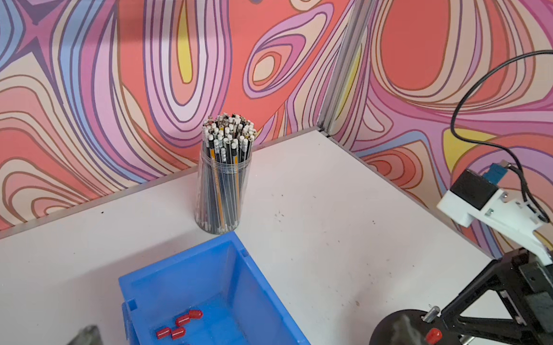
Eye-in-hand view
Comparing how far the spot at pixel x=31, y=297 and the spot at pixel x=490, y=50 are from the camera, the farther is the spot at pixel x=490, y=50.
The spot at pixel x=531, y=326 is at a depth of 290 mm.
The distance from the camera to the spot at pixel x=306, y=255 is 574 mm.
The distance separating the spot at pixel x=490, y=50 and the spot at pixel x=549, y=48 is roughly 85 mm.
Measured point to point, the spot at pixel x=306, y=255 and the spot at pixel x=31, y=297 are 421 mm apart.
